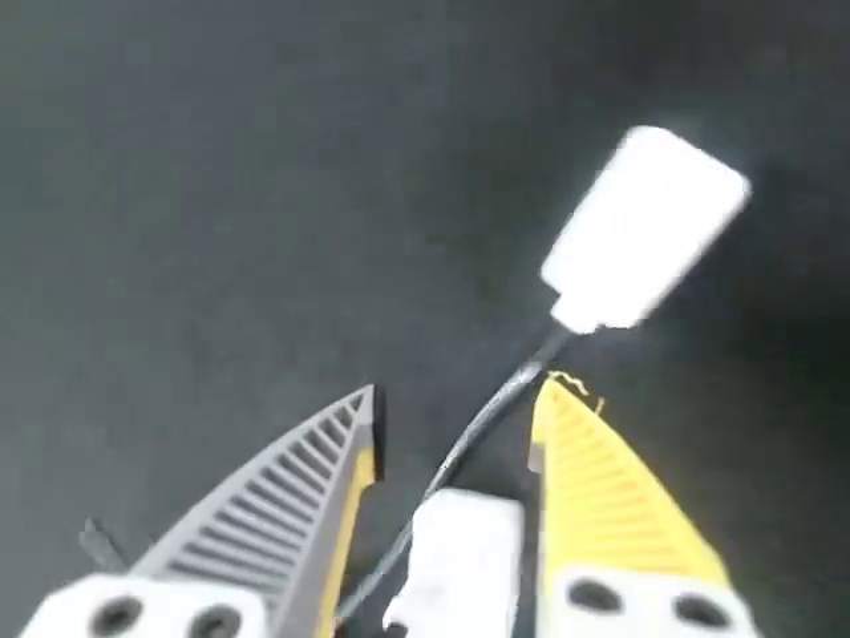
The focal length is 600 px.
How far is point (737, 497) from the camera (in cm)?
17.0
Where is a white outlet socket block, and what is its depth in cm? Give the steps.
Location: (647, 219)
Edge pixels: (576, 332), (698, 149)
Size in pixels = sqrt((698 - 576)**2 + (332 - 149)**2) = 220 px
True size ~ 6.5 cm
Distance = focal length * true size / size in pixels = 600 * 6.5 / 220 = 17.7 cm
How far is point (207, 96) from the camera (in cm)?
27.8
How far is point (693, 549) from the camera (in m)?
0.082
